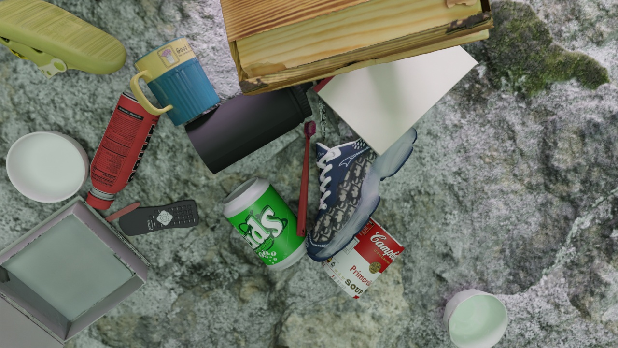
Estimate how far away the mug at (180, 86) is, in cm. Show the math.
Edge pixels: (151, 50), (190, 120)
Physical size across the line of sight: about 11.5 cm
Size in pixels = sqrt((190 - 151)^2 + (120 - 50)^2) = 80 px
Focal length: about 440 px
Distance = focal length * physical size / size in pixels = 440 * 11.5 / 80 = 63.2 cm
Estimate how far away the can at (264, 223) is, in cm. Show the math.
Edge pixels: (237, 187), (297, 261)
Physical size across the line of sight: about 15.3 cm
Size in pixels = sqrt((297 - 237)^2 + (261 - 187)^2) = 95 px
Distance = focal length * physical size / size in pixels = 440 * 15.3 / 95 = 70.9 cm
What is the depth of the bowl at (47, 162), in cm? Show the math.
Edge pixels: (5, 166), (89, 166)
Physical size across the line of sight: about 12.4 cm
Size in pixels = 89 - 5 = 84 px
Distance = focal length * physical size / size in pixels = 440 * 12.4 / 84 = 65.0 cm
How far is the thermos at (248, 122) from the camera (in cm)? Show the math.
Edge pixels: (196, 151), (309, 86)
Physical size across the line of sight: about 19.9 cm
Size in pixels = sqrt((309 - 196)^2 + (151 - 86)^2) = 130 px
Distance = focal length * physical size / size in pixels = 440 * 19.9 / 130 = 67.4 cm
